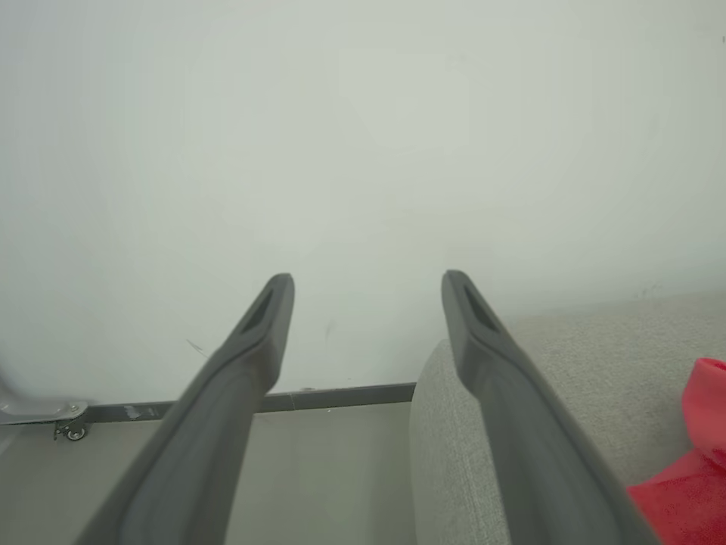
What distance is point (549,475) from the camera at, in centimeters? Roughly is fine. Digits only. 6
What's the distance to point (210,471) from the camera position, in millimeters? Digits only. 61
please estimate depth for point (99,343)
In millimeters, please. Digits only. 750
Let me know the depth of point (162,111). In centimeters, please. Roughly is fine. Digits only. 55
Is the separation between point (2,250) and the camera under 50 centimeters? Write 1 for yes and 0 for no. 0
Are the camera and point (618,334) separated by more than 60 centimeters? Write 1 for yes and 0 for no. 0
